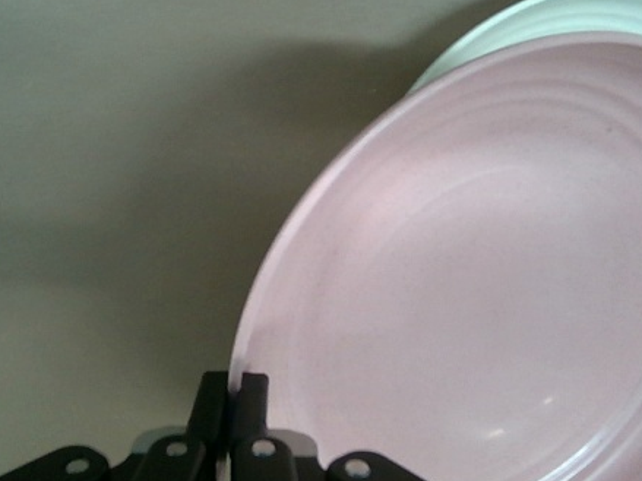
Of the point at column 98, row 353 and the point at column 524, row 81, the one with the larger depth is the point at column 98, row 353.
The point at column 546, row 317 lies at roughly eight inches from the camera.
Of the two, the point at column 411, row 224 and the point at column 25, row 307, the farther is the point at column 25, row 307.
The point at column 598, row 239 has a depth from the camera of eight inches.
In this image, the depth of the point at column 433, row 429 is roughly eight inches.
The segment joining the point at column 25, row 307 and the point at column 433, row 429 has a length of eight inches.
